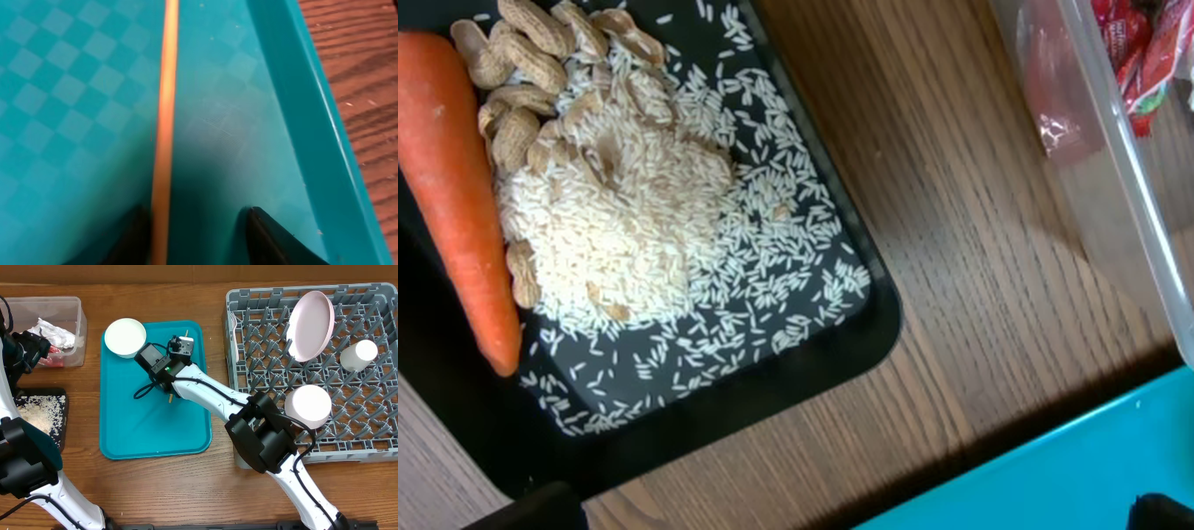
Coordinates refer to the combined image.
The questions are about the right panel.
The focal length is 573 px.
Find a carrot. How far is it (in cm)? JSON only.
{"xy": [451, 190], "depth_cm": 21.2}
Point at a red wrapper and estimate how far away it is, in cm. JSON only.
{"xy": [1133, 48], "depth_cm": 20.5}
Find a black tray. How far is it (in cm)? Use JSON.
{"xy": [819, 330], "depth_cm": 26.0}
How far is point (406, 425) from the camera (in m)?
0.272
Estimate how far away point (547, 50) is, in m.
0.212
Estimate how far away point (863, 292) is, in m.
0.254
